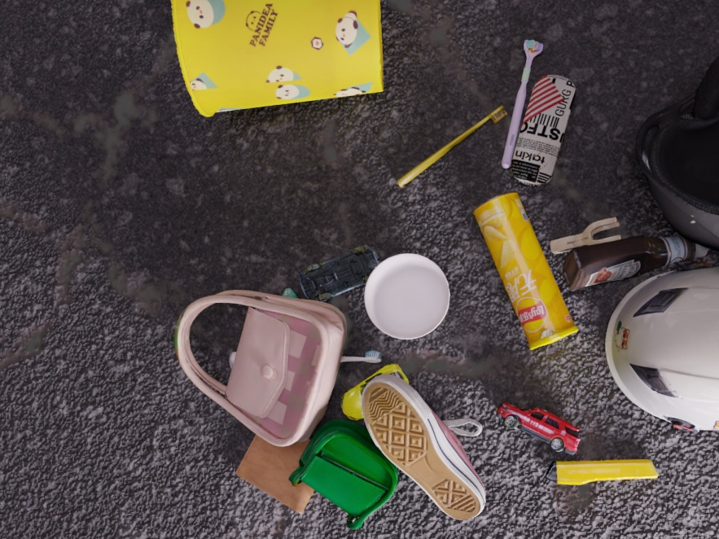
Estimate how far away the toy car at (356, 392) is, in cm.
106.4
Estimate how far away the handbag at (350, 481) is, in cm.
103.3
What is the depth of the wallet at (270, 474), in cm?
107.5
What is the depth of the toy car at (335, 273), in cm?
108.1
